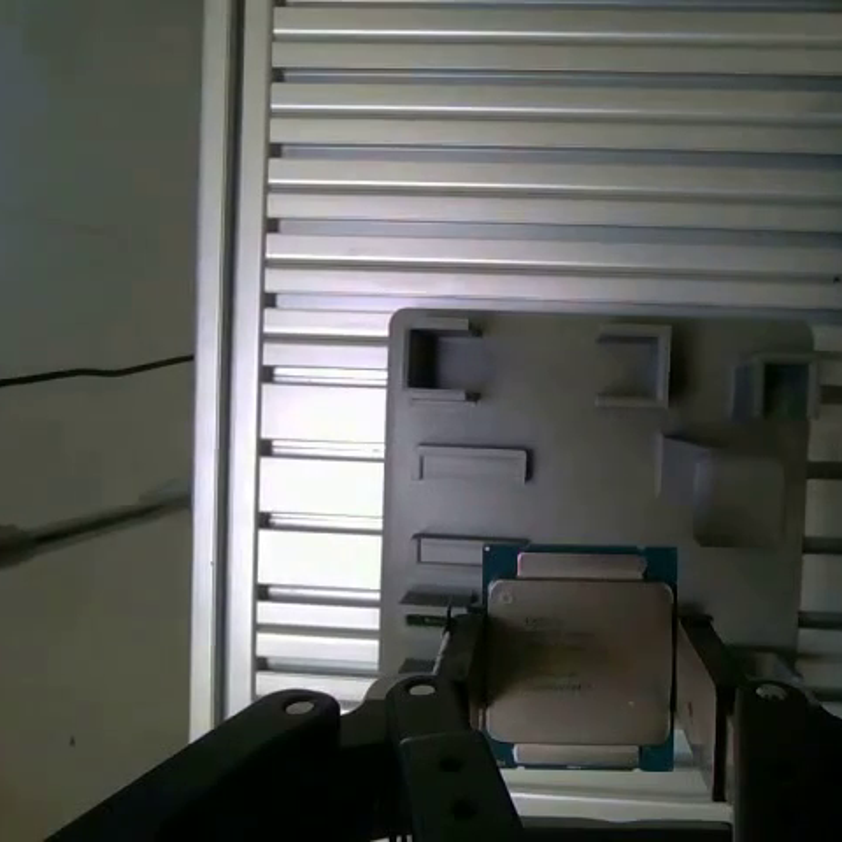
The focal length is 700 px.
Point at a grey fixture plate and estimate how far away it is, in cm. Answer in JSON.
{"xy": [613, 476], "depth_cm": 35.8}
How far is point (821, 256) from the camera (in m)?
0.354
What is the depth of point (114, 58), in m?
1.206
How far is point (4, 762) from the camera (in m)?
1.277
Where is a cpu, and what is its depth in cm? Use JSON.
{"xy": [577, 658], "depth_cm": 15.7}
